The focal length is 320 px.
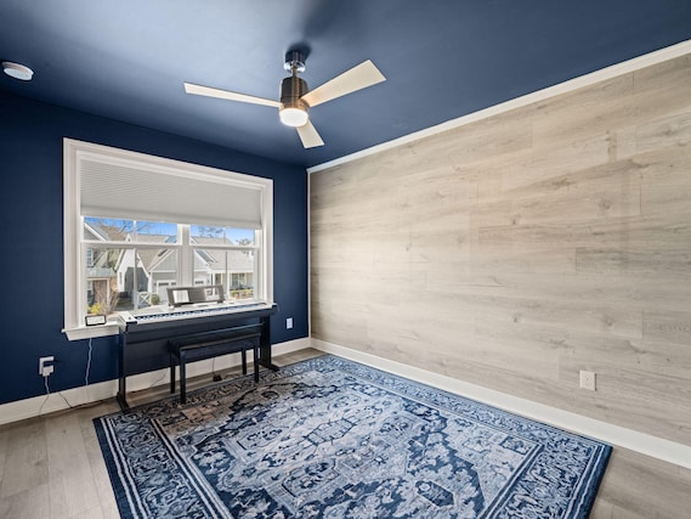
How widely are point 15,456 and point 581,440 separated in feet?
12.1

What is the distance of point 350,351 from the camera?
3960 millimetres

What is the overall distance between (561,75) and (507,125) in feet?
1.56

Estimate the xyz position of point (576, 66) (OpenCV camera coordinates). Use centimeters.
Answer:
(152, -128, 220)

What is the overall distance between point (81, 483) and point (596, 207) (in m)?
3.64

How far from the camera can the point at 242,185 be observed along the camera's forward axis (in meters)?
3.85

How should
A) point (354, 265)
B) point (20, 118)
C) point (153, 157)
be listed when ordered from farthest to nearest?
point (354, 265) > point (153, 157) > point (20, 118)

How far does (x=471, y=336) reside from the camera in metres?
2.91

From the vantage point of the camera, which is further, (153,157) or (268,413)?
(153,157)

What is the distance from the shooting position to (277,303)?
13.6ft

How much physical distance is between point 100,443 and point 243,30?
109 inches

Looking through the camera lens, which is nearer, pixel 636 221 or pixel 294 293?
pixel 636 221

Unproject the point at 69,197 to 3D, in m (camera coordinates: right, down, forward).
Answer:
(-2.36, -0.53, 2.65)

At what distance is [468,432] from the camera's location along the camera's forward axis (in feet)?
7.69

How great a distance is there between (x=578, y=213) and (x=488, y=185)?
2.26ft

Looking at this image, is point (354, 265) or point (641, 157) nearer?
point (641, 157)

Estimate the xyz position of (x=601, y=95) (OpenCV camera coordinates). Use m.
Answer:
(1.75, -1.13, 2.28)

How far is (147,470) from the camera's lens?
1.85 metres

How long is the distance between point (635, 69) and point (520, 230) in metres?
1.20

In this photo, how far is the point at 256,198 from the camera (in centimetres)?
401

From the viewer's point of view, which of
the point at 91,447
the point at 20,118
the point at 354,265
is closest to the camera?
the point at 91,447

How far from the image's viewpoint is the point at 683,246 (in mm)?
2017

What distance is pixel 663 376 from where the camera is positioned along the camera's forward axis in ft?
6.78
